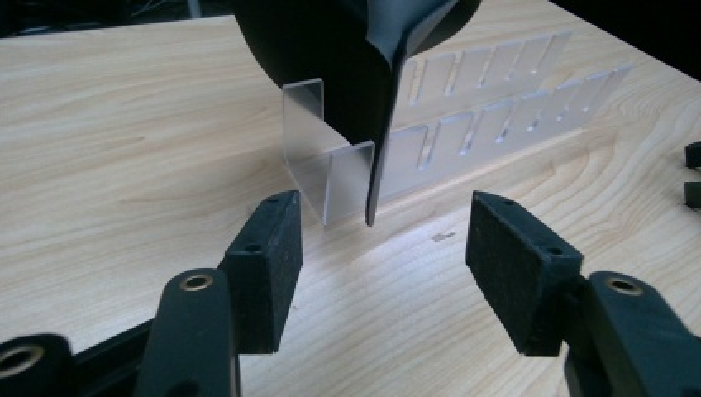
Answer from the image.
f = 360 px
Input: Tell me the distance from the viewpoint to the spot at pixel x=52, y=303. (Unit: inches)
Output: 7.6 inches.
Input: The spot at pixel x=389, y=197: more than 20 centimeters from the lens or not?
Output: Yes.
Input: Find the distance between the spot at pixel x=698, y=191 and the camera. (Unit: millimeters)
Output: 316 millimeters.
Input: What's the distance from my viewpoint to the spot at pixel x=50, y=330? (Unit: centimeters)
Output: 18.3 centimeters.
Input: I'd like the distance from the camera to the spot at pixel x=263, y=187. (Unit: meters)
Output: 0.272 meters.
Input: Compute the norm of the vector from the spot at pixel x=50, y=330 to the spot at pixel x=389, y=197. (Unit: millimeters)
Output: 221 millimeters.
